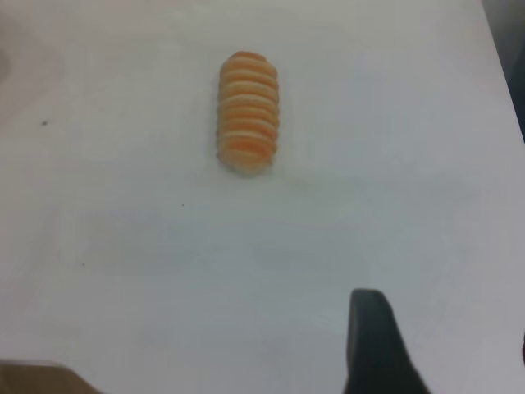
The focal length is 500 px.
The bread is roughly 0.06 m across.
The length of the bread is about 0.14 m.
